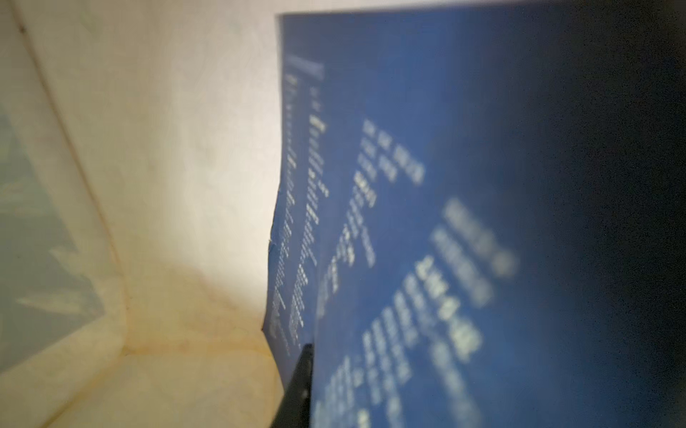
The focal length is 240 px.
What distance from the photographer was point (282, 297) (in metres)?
0.17

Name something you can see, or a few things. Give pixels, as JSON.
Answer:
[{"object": "dark blue book", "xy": [446, 184]}]

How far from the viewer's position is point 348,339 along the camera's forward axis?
4.14 inches
